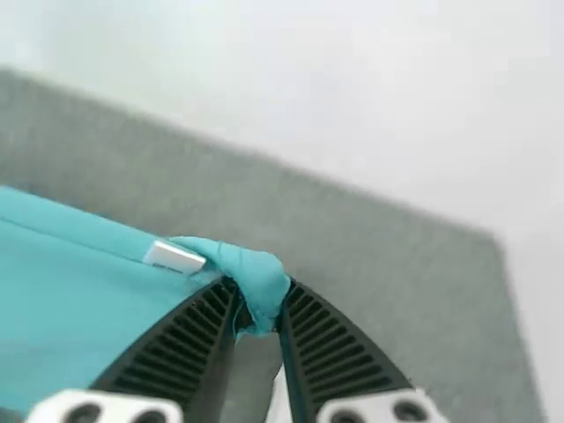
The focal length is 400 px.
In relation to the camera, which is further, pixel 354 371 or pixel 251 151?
pixel 251 151

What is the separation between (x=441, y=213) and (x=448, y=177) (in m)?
0.073

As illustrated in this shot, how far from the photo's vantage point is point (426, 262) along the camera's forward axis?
528 mm

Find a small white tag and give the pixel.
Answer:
(173,256)

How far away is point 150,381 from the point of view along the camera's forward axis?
83mm

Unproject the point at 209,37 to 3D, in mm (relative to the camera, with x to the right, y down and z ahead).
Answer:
(-85, -182, 415)

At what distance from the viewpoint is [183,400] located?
8.0cm

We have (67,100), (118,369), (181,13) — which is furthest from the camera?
(67,100)

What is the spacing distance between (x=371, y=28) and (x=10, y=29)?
37.9 centimetres

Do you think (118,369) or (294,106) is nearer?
(118,369)

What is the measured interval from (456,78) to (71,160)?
41.1 centimetres

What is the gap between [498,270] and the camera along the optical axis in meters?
0.573

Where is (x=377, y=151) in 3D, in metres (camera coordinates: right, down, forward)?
(0.113, -0.079, 0.515)

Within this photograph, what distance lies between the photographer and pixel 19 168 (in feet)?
1.273

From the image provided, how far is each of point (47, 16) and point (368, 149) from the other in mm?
387

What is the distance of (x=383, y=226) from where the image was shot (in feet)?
1.746

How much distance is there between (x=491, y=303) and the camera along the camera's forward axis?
0.534 m

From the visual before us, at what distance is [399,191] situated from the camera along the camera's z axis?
1.864 ft
